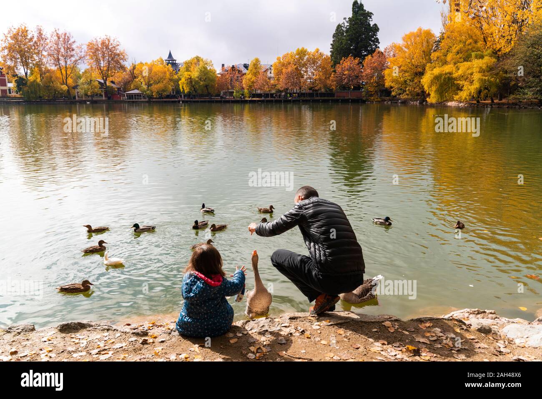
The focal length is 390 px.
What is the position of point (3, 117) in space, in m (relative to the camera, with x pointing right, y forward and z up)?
(-34.98, 50.84, 10.74)

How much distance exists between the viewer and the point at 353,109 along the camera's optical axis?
224ft

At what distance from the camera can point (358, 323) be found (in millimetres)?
5527

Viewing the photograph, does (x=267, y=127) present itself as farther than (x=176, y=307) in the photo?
Yes

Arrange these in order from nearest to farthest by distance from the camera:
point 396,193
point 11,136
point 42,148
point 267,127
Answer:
point 396,193
point 42,148
point 11,136
point 267,127

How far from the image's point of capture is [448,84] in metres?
59.4

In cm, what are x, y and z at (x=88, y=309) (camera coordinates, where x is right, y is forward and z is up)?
(-343, 731, -208)

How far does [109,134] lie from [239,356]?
32.4 m

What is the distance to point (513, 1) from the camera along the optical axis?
55.2 meters

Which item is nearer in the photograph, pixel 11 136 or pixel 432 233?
pixel 432 233

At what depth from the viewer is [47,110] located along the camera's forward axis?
219 ft

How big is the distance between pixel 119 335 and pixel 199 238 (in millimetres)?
5171

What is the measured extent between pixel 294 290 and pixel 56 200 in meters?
10.2

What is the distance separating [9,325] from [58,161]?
16.7m

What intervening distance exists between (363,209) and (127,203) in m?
8.10

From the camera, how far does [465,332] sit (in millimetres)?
5359

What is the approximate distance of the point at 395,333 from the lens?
527cm

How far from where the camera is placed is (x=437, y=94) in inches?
2370

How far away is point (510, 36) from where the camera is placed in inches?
2205

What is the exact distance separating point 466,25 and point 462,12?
6.74 feet

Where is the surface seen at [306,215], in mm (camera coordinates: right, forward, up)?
(499, 5445, -222)

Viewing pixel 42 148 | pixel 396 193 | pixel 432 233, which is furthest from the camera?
pixel 42 148
